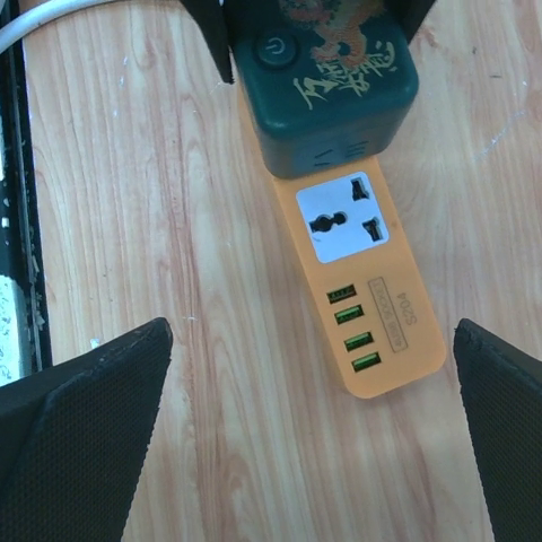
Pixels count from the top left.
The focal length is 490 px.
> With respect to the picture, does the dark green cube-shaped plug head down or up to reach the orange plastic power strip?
Down
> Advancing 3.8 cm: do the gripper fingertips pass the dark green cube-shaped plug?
No
